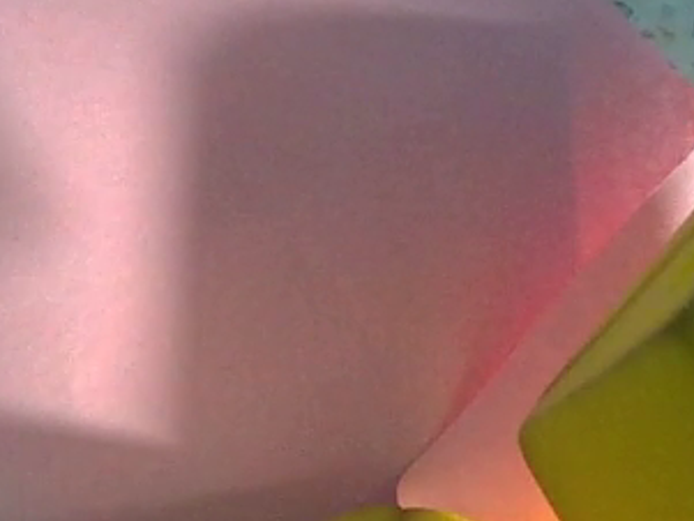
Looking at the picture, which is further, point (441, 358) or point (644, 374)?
point (441, 358)

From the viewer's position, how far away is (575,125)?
11.5 cm

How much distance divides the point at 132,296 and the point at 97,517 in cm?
2.4

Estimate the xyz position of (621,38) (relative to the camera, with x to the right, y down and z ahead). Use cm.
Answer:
(3.7, -3.0, 12.0)

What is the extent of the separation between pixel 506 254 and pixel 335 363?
2.5cm

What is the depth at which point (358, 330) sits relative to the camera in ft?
0.340

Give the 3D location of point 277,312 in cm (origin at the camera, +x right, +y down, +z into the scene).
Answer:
(-0.8, 0.6, 10.3)

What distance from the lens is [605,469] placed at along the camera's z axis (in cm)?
6.0

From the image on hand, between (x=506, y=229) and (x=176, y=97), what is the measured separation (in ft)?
0.141

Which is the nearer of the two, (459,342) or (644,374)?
(644,374)

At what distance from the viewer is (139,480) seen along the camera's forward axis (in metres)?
0.096

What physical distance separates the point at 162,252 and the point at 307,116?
2.4cm

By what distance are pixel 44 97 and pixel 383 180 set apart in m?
0.041

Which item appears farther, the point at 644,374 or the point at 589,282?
the point at 589,282

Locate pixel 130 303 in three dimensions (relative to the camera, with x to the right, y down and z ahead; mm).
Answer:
(-24, 5, 101)

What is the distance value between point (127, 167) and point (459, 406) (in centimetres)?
4.7

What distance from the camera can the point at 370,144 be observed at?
0.110 metres

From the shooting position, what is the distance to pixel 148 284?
0.102 meters

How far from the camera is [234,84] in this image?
11.0 cm

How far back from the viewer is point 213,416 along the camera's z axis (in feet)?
0.325

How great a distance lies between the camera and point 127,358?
0.326 feet
